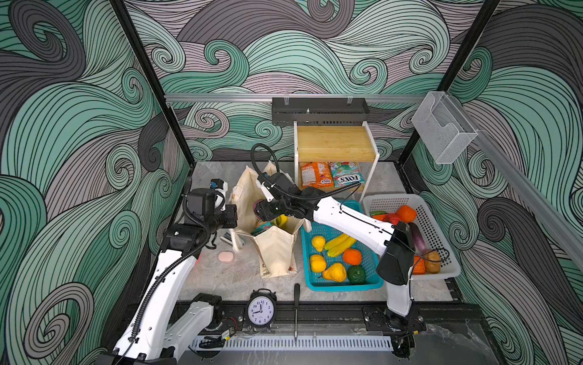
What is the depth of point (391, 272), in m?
0.488
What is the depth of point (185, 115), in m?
1.052
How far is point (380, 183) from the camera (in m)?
1.148
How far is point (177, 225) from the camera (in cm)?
50.0
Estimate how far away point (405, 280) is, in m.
0.481
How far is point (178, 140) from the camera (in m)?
1.126
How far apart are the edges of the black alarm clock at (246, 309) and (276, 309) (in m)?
0.102
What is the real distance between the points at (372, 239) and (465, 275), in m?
0.650
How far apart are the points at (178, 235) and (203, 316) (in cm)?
27.5
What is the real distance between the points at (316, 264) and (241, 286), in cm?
29.2
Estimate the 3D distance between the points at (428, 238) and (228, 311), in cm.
81.7
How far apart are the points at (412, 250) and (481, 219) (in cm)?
46.9
